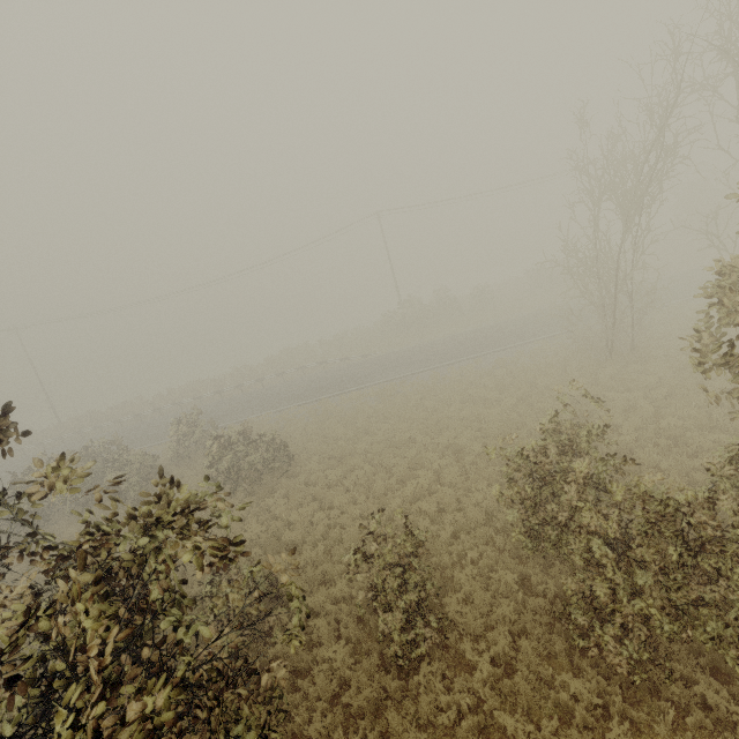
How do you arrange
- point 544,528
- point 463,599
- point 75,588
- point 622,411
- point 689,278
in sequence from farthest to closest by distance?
1. point 689,278
2. point 622,411
3. point 463,599
4. point 544,528
5. point 75,588

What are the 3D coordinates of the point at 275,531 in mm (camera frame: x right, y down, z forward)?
(-3396, 5855, 13336)

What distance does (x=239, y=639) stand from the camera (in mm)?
4465

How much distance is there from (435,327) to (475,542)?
1090 inches

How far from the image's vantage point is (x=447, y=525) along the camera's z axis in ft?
35.5

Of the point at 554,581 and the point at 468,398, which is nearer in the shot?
the point at 554,581

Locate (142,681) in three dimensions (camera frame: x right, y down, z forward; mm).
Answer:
(-2332, 3210, 3797)

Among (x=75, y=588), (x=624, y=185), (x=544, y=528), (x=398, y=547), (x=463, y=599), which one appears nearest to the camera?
(x=75, y=588)

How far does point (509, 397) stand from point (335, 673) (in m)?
13.3

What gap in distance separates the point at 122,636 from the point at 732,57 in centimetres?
1778

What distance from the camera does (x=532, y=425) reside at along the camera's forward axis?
14.6 meters

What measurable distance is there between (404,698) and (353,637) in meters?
1.68

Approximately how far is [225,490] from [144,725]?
1391cm

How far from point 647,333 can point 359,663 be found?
21.3 metres

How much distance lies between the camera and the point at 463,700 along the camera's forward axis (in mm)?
6902

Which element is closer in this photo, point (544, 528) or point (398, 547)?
point (398, 547)

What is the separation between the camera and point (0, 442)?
430 cm

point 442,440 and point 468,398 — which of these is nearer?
point 442,440

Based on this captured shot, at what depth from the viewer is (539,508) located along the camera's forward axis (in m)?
8.28

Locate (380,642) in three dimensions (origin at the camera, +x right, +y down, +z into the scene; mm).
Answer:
(254, 6334, 8570)

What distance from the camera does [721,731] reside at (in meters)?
5.82
